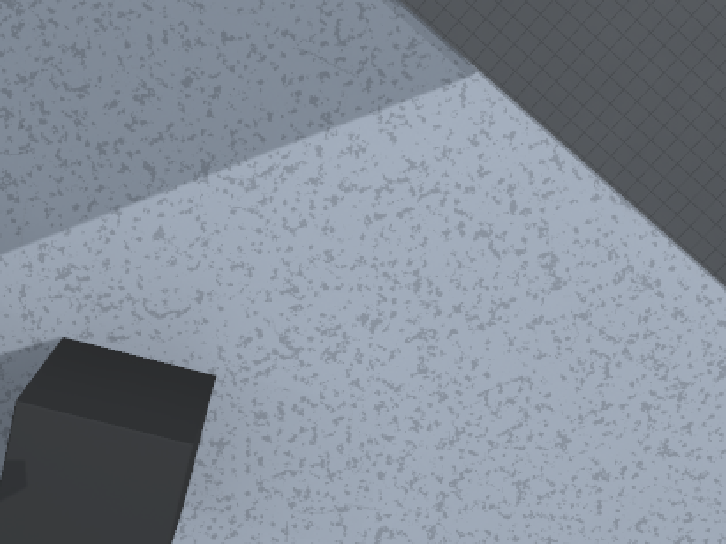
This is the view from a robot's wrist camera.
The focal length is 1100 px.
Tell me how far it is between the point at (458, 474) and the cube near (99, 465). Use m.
0.093 m
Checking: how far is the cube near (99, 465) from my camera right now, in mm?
238 mm
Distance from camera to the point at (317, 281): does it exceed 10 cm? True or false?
True
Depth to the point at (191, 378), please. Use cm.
26.7 cm
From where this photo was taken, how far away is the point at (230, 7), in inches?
9.7 in
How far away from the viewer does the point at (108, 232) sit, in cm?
26.2 cm
